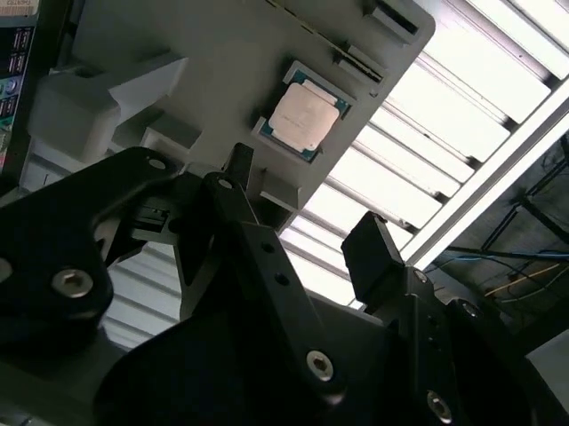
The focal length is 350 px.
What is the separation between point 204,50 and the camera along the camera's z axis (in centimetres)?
25.4

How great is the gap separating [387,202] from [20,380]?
302 millimetres

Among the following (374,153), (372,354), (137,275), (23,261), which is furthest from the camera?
(137,275)

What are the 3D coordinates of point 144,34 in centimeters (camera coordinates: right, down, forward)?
(-9.9, -12.7, 25.0)

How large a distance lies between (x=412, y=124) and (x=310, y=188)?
98mm

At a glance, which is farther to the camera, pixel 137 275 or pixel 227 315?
pixel 137 275

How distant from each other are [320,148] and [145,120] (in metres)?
0.142

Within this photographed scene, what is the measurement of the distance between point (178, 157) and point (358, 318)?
24.3 centimetres

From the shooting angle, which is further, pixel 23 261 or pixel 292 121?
pixel 292 121

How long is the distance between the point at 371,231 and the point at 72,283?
0.355ft

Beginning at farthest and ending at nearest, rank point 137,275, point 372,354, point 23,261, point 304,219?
1. point 137,275
2. point 304,219
3. point 372,354
4. point 23,261

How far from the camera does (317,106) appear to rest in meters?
0.257

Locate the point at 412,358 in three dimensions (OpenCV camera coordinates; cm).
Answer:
(2.8, 3.2, 7.5)

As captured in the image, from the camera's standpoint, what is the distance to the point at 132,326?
40.5 centimetres

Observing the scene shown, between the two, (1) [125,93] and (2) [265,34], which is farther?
(2) [265,34]

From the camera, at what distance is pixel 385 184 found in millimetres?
311

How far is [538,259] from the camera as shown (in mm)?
1166

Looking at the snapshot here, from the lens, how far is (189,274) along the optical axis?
10.3cm

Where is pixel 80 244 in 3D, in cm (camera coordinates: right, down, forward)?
(-3.9, 0.6, 6.7)

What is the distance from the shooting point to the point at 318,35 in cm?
24.5

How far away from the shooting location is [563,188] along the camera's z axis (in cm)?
119.2

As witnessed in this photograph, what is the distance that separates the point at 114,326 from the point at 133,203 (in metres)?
0.377

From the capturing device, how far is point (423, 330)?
8.6 centimetres
